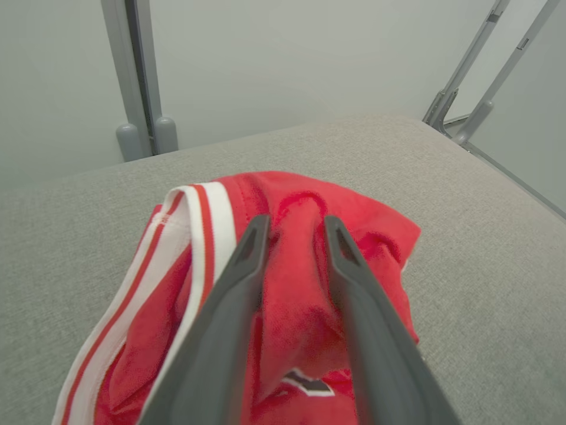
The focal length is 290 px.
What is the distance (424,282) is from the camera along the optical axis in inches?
10.47

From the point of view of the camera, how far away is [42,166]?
53.5 cm

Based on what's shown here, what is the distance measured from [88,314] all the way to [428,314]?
0.880 feet

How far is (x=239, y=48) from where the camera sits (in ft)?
1.82

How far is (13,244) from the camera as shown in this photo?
0.808ft

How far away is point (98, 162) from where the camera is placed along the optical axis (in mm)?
580

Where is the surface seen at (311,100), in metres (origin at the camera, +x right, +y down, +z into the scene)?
(0.075, -0.289, 0.732)

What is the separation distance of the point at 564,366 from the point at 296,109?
678 mm

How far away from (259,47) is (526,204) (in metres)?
0.55

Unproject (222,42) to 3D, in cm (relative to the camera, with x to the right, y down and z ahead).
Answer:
(-11.3, -31.9, 53.4)

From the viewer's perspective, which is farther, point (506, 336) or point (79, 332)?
point (506, 336)

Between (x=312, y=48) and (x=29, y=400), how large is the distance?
68.9 cm

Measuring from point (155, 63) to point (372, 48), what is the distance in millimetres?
502

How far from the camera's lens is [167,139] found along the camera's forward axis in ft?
2.03

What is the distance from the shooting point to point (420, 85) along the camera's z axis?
0.87 meters

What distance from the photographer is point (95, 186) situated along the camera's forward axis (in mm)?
306

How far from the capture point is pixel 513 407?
0.695 feet

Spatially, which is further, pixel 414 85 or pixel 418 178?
pixel 414 85

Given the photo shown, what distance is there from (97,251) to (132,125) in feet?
1.29

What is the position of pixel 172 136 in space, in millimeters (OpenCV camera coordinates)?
(-231, -161, 617)

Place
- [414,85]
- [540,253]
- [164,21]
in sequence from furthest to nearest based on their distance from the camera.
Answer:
[414,85] > [164,21] > [540,253]

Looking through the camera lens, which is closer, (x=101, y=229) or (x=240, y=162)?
(x=101, y=229)

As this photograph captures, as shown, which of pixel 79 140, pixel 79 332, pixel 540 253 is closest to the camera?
pixel 79 332
